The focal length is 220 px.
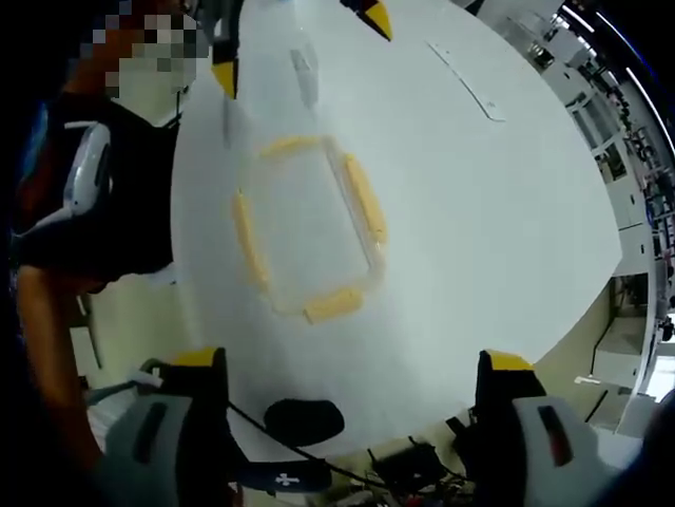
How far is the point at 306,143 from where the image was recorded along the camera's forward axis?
265mm

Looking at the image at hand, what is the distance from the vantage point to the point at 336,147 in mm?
267

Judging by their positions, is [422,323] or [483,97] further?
[483,97]

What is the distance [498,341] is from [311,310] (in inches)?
10.25

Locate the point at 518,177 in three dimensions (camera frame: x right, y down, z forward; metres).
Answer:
(0.293, -0.136, 0.284)

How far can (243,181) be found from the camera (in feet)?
0.83

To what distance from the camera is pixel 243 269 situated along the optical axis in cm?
24.0

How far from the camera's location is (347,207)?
10.08 inches

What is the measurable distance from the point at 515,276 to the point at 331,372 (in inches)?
11.25

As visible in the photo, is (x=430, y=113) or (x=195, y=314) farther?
(x=430, y=113)

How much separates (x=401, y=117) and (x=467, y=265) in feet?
0.77

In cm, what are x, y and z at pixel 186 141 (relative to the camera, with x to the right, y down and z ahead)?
(-27.0, -19.2, 25.7)

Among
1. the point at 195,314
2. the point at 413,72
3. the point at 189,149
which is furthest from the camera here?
the point at 413,72

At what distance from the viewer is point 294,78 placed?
283mm

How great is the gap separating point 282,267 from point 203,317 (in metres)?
0.13

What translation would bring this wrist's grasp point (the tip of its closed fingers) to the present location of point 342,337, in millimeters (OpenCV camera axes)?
(-19, 35, 110)

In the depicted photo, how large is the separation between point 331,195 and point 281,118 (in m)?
0.15

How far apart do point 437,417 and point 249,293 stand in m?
0.30

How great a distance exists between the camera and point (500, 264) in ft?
0.85

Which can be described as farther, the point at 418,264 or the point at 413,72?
the point at 413,72

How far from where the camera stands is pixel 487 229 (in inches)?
10.45

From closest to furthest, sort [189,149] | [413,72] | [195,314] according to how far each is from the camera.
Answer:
[195,314], [189,149], [413,72]

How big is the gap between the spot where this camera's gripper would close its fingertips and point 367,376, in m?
0.14

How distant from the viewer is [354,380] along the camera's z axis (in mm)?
231

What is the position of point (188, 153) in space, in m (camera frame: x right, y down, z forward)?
(-0.254, -0.163, 0.254)

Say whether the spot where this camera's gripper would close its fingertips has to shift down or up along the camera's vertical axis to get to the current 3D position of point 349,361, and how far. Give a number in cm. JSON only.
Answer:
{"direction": "down", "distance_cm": 6.4}

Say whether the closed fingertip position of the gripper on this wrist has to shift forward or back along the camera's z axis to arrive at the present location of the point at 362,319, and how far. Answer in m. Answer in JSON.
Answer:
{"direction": "forward", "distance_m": 0.113}
